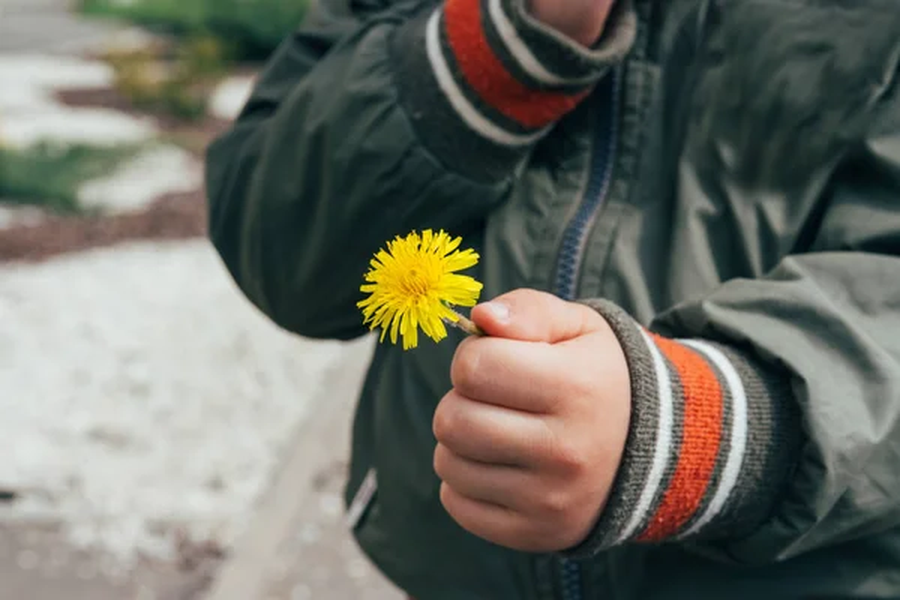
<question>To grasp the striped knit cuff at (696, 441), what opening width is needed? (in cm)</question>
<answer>5.6</answer>
